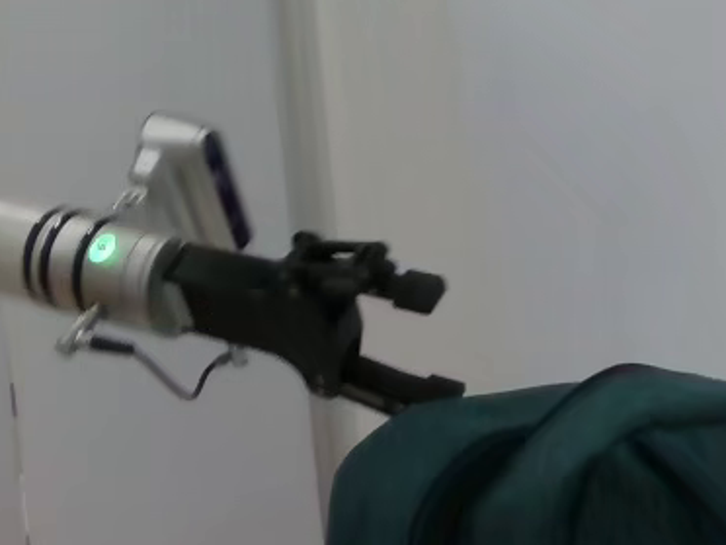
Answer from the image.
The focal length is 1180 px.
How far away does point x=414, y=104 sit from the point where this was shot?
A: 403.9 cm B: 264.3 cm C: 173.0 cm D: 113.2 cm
D

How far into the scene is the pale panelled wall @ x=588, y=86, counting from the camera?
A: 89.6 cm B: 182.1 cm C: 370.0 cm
A

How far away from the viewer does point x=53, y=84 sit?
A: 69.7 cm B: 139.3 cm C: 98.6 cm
B

